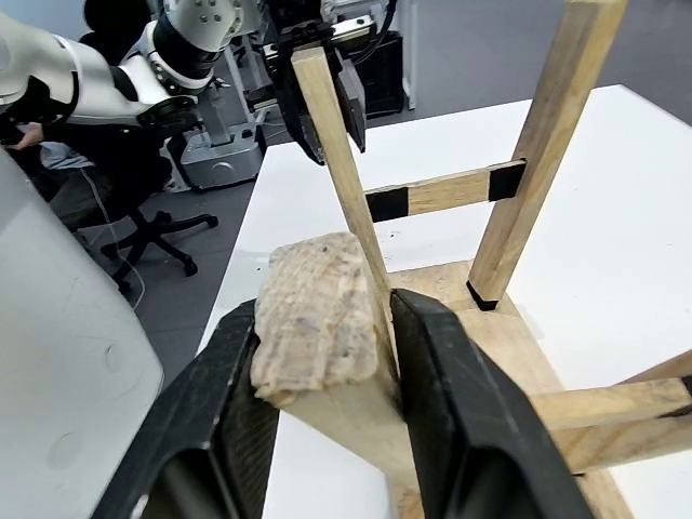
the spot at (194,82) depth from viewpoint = 0.35 meters
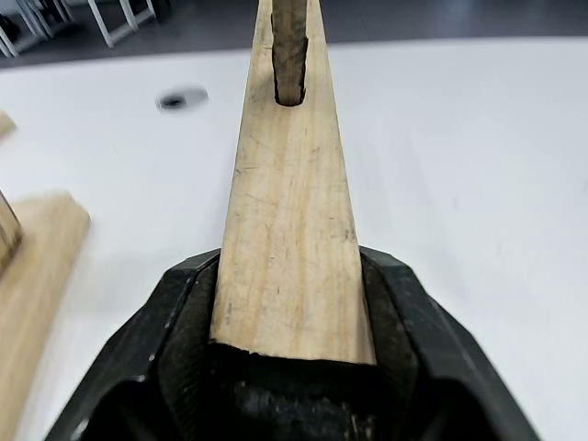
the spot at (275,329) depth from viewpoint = 0.07 meters
